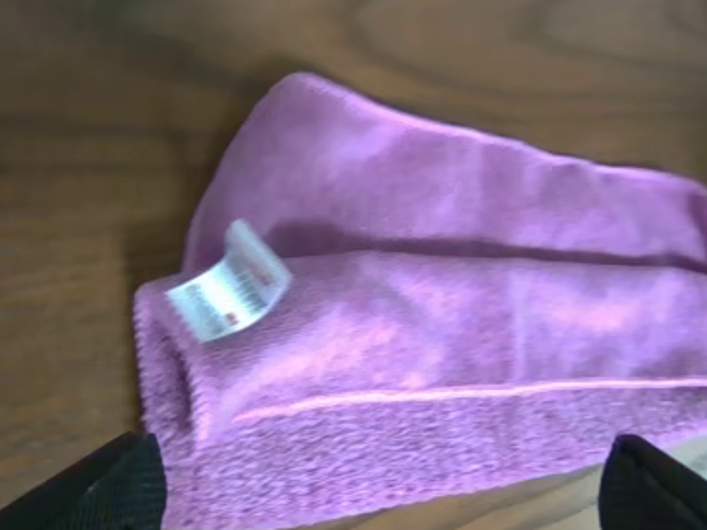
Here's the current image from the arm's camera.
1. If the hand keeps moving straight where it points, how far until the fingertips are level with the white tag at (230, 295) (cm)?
7.8 centimeters along the approach axis.
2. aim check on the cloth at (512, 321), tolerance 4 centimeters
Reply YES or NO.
NO
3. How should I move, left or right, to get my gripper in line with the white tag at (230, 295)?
Left, that's it.
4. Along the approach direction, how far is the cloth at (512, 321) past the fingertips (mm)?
The cloth at (512, 321) is 138 millimeters ahead.
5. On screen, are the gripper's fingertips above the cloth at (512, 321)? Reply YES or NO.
NO.
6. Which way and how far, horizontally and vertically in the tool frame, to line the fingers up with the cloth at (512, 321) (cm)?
Go 5.5 centimeters to the right and 6.3 centimeters down.
